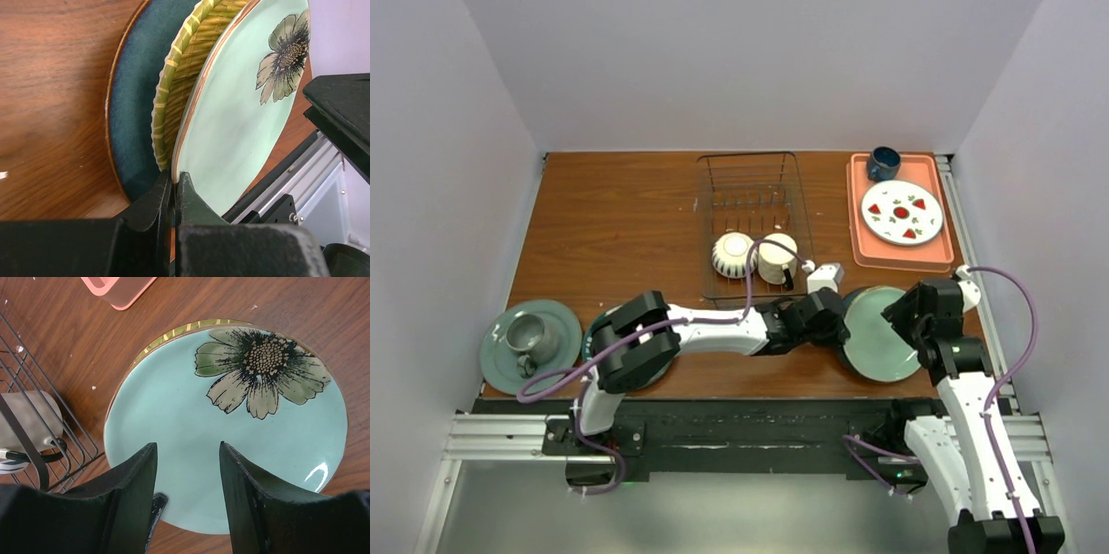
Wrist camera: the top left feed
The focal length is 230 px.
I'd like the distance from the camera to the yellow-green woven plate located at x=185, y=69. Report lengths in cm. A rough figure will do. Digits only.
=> 14
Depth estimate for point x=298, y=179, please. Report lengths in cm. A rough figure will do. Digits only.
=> 37
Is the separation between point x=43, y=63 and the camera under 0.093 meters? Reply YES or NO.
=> NO
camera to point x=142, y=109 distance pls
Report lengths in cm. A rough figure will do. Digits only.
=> 19
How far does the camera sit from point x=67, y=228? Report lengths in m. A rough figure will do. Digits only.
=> 0.03
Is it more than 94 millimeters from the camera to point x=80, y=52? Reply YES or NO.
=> YES
